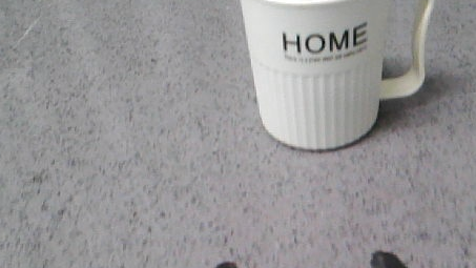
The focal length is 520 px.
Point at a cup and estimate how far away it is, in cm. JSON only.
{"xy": [346, 4], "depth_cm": 24.8}
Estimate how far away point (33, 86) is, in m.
0.380
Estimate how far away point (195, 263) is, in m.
0.254
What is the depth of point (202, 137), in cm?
32.8
